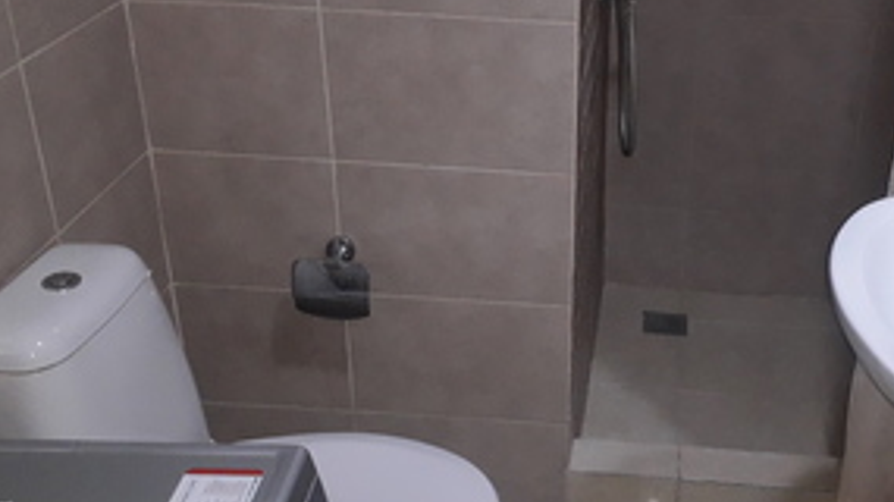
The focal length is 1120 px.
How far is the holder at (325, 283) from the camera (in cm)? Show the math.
Opposite edges: (335, 235), (335, 320)
Real span: about 14.5 cm
Span in the image = 320 - 235 = 85 px
Distance = focal length * real span / span in the image = 1120 * 14.5 / 85 = 191.1 cm
